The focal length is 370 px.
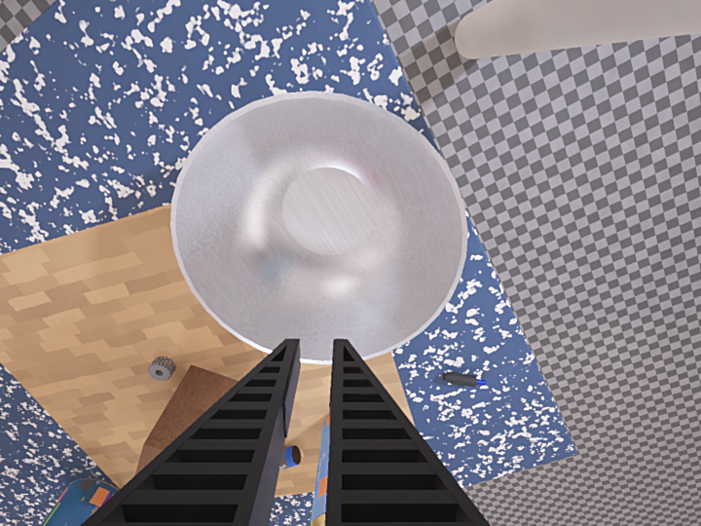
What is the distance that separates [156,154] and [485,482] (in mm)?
1745

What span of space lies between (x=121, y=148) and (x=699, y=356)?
5.356 feet

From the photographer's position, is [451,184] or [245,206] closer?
[451,184]

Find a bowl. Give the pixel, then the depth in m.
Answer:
(318, 225), 0.295 m

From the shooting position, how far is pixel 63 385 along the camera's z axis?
0.396 metres

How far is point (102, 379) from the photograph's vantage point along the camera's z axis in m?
0.390

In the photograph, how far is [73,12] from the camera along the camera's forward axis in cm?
23.9

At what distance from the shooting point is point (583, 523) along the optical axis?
5.366ft

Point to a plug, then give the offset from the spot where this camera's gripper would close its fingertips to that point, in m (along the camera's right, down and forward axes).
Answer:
(462, 379), offset (0.121, 0.080, 0.225)

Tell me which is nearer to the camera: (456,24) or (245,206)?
(245,206)

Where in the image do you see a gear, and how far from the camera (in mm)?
(162, 368), 363 mm

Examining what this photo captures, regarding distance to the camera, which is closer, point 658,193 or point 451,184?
point 451,184

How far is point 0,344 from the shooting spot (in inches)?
14.66

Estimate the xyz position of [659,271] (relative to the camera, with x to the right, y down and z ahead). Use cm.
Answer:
(88.3, 2.4, 105.4)

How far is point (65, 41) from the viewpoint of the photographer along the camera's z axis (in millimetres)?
246

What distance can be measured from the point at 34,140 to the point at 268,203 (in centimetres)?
18.0

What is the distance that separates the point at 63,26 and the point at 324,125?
18.4cm

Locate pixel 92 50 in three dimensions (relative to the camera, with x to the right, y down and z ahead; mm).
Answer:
(-173, -143, 248)

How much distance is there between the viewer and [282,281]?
30.1cm

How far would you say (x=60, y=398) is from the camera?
15.98 inches
